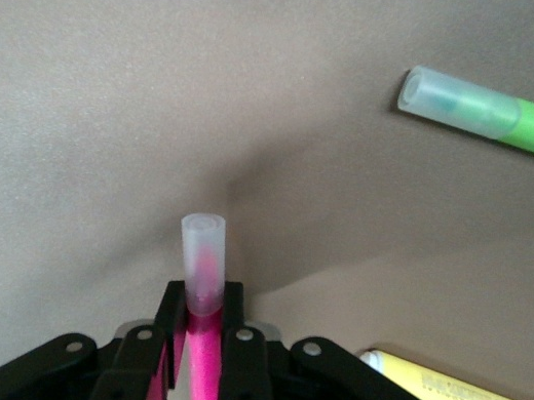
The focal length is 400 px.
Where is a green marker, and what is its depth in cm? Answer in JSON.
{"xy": [484, 112], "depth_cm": 13.3}
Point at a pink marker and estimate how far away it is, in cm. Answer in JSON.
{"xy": [202, 357], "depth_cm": 15.9}
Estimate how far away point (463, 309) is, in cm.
17.1
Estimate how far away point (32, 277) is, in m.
0.18
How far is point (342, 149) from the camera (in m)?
0.15
